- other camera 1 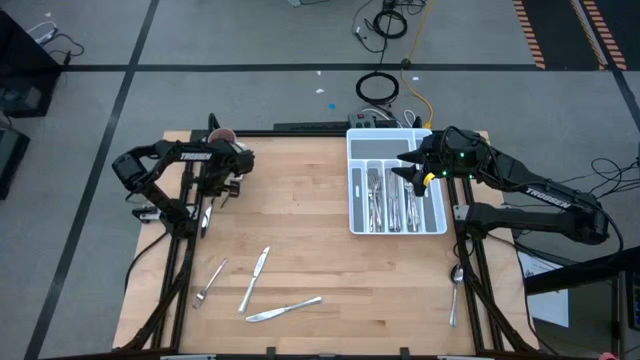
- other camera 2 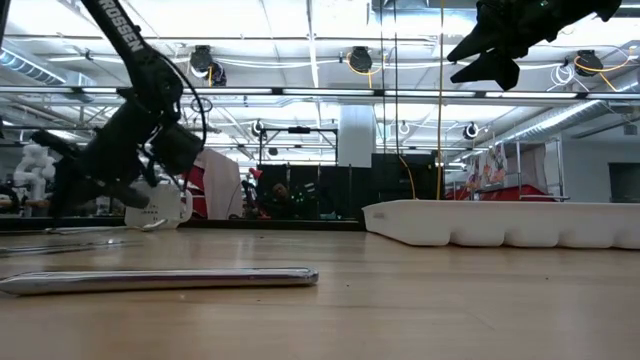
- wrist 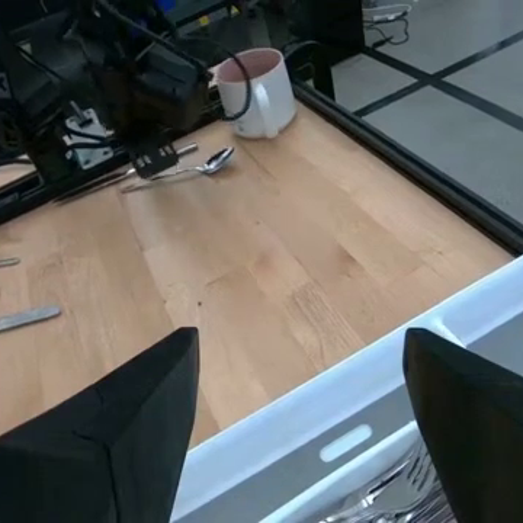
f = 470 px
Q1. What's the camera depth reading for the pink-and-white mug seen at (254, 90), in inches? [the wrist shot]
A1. 23.5 inches

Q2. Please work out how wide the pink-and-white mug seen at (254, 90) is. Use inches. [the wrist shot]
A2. 3.8 inches

